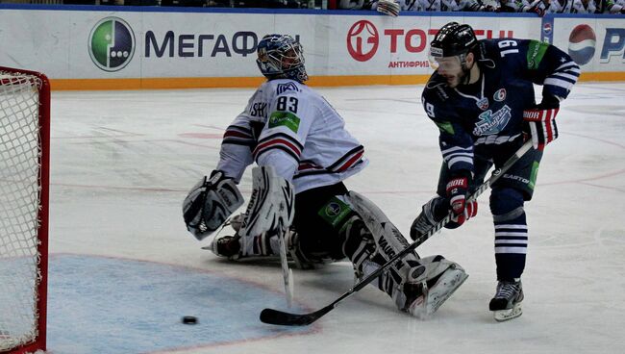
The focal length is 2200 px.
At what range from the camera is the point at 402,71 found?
27.5 metres

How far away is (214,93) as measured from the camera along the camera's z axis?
23.5m

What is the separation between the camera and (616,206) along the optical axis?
11922mm

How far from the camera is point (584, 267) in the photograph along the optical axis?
8969mm

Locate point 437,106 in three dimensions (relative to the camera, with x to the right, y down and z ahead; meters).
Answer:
(0.44, -0.25, 7.81)

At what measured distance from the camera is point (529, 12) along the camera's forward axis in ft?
98.6

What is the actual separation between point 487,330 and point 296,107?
116 centimetres

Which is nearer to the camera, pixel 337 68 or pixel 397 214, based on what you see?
pixel 397 214

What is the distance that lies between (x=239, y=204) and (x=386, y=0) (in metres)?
18.1

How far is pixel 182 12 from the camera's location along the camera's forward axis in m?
23.9

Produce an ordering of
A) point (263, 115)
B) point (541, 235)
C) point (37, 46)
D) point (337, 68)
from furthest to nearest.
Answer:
1. point (337, 68)
2. point (37, 46)
3. point (541, 235)
4. point (263, 115)

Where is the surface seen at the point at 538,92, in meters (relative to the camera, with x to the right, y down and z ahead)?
(2.60, -0.97, 25.30)

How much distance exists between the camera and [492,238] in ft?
33.2

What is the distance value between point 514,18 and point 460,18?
1383mm

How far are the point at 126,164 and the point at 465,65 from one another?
6.54m

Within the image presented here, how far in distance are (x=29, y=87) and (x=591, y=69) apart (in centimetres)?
2440

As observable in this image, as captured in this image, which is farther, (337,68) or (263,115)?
(337,68)

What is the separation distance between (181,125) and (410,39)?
9.55m

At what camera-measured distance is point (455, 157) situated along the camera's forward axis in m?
7.70

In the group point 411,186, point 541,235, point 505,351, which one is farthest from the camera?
point 411,186

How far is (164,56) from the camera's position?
23875 mm

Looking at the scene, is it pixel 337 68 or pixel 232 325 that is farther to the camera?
pixel 337 68

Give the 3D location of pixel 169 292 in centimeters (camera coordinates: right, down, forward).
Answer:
(-51, 42, 793)
